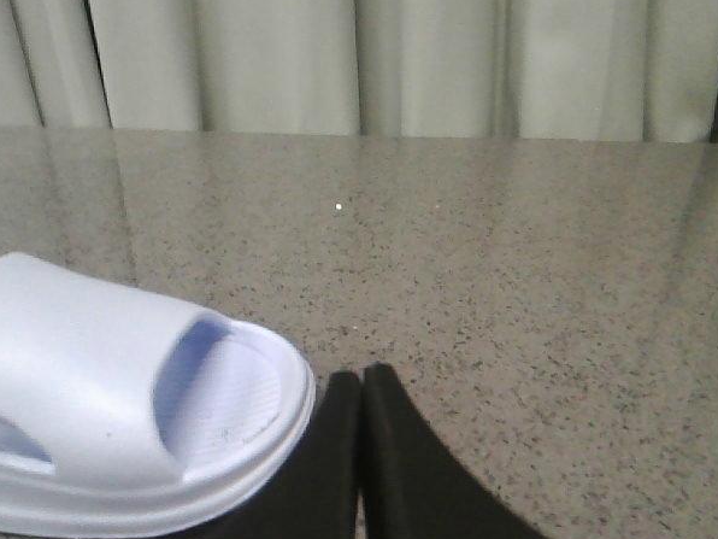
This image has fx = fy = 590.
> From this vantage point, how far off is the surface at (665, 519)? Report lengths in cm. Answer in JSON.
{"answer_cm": 19.4}
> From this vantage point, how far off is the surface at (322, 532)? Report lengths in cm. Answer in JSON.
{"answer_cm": 6.5}
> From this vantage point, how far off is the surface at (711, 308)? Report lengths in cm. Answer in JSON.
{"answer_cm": 31.0}
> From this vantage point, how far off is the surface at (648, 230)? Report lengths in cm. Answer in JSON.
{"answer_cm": 40.0}
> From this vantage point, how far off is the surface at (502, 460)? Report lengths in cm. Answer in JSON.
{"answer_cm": 21.6}
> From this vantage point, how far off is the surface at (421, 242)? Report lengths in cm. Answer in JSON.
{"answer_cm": 38.3}
